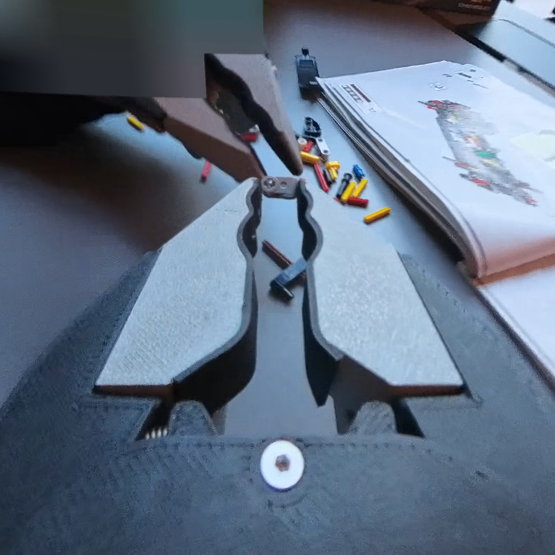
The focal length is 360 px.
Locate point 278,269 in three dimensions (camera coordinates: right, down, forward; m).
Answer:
(0.001, -0.007, 0.231)

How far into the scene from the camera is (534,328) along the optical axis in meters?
0.212

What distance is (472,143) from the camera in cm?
29.0

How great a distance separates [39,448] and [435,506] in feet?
0.188

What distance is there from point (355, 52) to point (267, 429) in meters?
0.429

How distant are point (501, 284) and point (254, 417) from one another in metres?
0.168

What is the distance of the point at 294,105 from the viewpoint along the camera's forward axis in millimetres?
335

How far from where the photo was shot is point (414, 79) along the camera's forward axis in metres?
0.358

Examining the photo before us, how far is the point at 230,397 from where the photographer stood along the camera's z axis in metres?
0.081

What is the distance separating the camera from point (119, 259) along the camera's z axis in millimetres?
230

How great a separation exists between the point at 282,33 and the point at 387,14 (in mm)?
181

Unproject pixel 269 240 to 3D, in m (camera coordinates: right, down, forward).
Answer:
(-0.005, -0.028, 0.243)

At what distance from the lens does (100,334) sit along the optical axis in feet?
0.250

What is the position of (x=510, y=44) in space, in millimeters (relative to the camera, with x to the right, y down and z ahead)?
(315, -315, 434)

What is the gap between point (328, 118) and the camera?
32.4cm

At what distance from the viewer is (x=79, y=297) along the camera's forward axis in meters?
0.215
